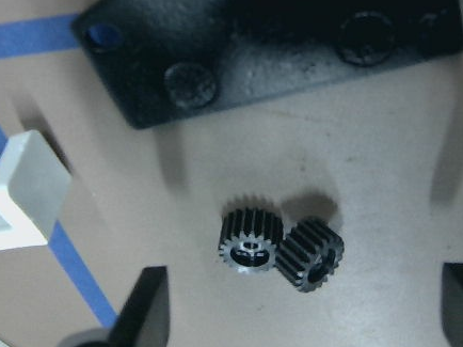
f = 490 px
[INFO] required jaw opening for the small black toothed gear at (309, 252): 0.8 in
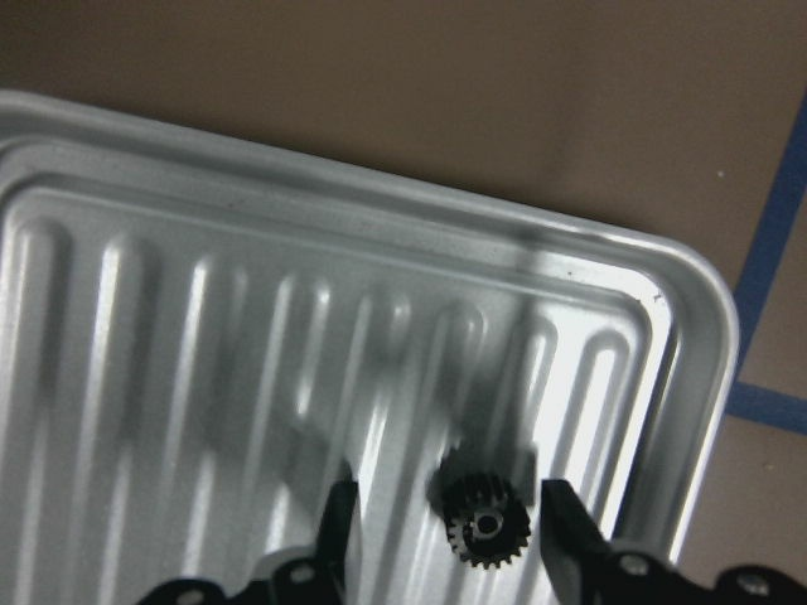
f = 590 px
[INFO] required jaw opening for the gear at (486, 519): 0.8 in
